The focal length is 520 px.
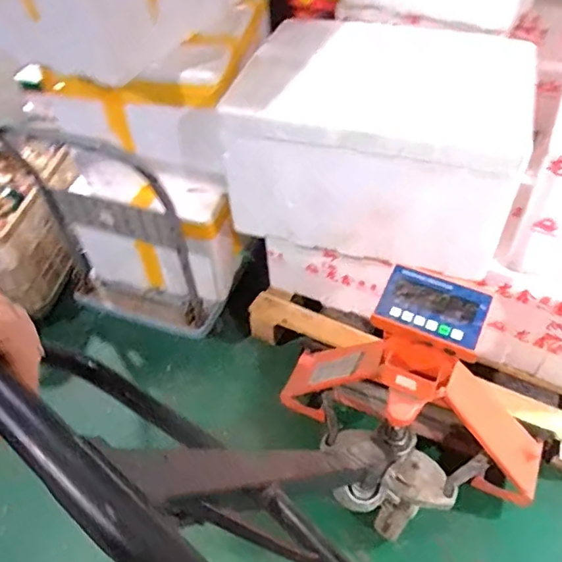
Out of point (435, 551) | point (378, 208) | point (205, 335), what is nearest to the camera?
point (378, 208)

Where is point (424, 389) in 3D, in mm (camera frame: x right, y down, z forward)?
(284, 214, 1034)

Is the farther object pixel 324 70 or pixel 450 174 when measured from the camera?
pixel 324 70

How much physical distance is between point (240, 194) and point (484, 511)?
3.383ft

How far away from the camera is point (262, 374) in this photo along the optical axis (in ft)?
5.82

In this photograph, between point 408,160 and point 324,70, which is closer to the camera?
point 408,160

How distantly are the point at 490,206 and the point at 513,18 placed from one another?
61.8 cm

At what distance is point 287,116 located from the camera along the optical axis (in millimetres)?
1050

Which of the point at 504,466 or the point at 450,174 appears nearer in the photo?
the point at 450,174

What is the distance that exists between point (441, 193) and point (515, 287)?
35.5 centimetres

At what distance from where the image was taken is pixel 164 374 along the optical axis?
1.88 m

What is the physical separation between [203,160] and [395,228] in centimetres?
55.3

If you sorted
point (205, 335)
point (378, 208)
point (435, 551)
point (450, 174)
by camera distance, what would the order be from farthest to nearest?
point (205, 335)
point (435, 551)
point (378, 208)
point (450, 174)

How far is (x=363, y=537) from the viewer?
137.0cm

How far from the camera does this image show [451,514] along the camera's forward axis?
4.506ft

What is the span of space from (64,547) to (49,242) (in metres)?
0.95

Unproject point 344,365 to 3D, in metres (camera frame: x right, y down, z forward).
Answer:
(0.164, 0.218, 1.347)

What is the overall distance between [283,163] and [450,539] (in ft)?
3.44

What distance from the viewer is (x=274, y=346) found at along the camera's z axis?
1761 mm

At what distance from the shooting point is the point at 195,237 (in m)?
1.56

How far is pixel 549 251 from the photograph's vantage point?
116.3 cm

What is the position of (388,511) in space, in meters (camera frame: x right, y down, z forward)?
(0.251, 0.538, 1.219)

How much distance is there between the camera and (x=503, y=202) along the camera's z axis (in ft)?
3.42
